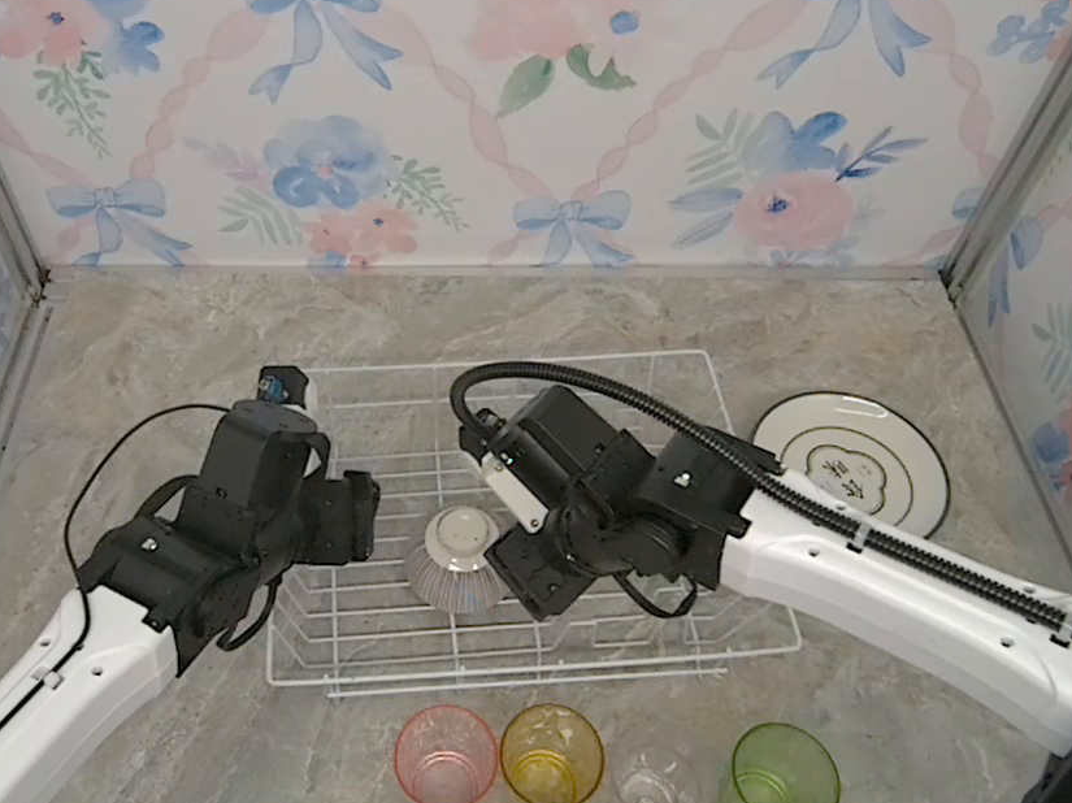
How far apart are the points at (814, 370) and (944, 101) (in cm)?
32.7
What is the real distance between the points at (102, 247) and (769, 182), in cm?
83.6
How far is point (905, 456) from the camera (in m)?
1.02
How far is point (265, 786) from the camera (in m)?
0.84
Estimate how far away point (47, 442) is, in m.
1.07
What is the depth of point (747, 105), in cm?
108.5
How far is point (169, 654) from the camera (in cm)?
53.1
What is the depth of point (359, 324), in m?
1.18
